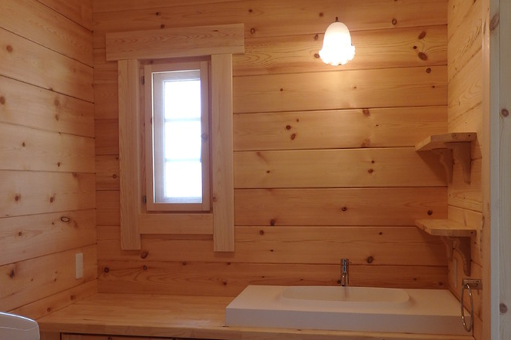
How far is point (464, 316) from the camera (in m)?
2.02
